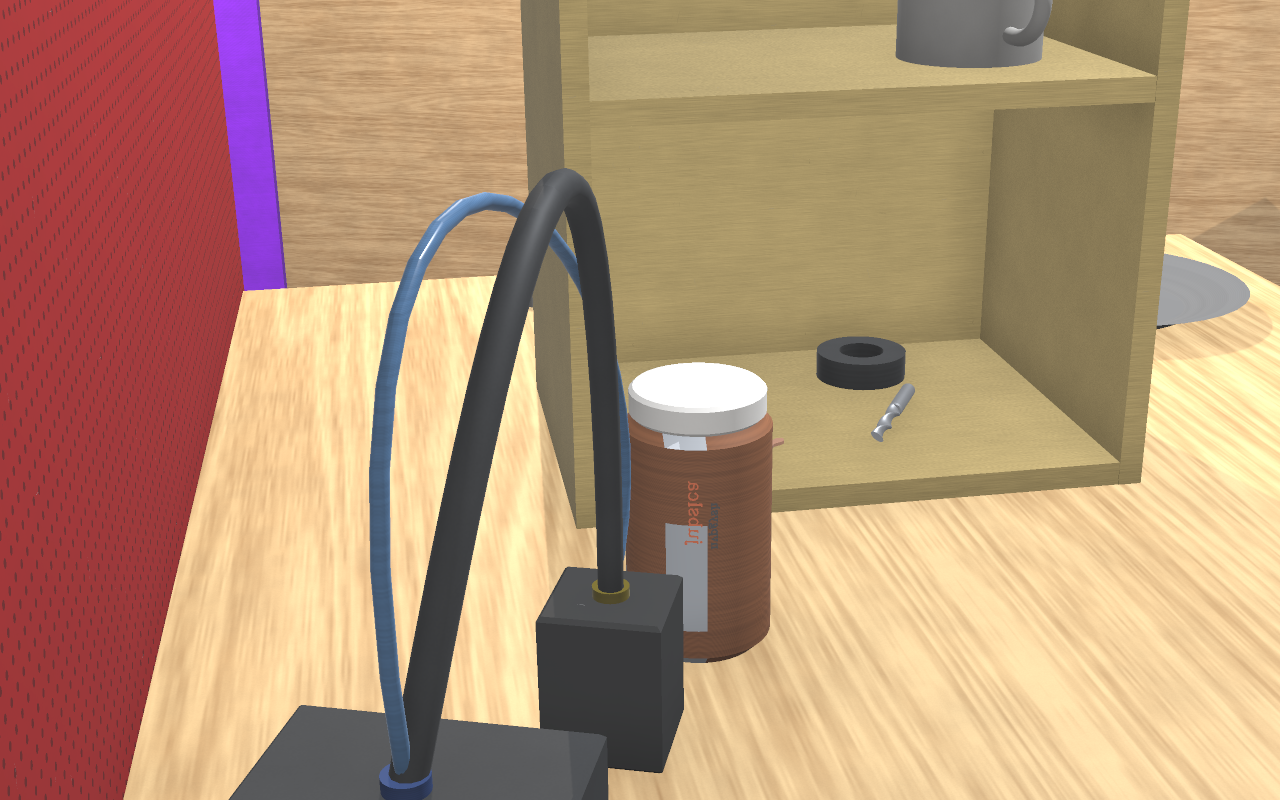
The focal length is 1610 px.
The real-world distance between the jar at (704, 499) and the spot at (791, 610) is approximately 12.1 cm.
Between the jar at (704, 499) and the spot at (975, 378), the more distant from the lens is the spot at (975, 378).
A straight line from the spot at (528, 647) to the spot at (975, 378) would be 46.4 cm long.
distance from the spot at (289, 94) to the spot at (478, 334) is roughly 242.8 cm
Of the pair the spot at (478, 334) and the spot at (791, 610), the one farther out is the spot at (478, 334).
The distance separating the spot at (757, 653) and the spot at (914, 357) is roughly 43.6 cm.
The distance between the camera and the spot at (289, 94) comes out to 357.1 cm.
